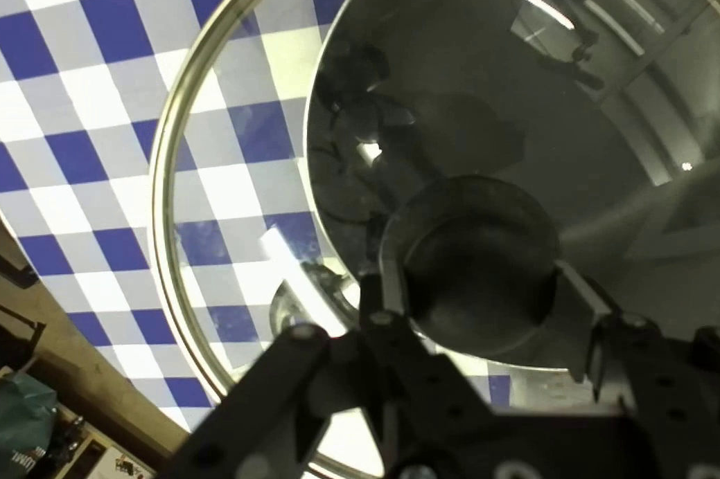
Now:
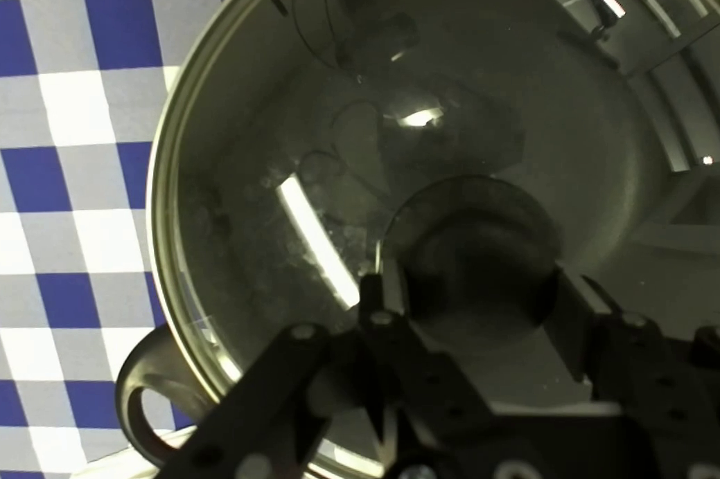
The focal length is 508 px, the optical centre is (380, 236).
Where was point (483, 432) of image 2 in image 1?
on the gripper
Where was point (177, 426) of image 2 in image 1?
hidden
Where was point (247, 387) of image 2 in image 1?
on the gripper
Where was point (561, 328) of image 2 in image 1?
on the gripper
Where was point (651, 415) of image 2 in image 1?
on the gripper
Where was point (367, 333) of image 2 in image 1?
on the gripper
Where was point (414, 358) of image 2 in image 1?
on the gripper
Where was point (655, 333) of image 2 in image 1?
on the gripper
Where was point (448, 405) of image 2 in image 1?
on the gripper
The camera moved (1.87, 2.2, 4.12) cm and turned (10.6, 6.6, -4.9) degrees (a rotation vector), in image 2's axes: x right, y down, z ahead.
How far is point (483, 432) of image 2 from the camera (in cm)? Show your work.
Match in image 1: it moves with the camera, so can't triangulate
Depth by eye ~ 8.2 cm
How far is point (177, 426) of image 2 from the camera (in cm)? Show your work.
Match in image 1: hidden, so can't triangulate
Depth by eye ~ 38.1 cm
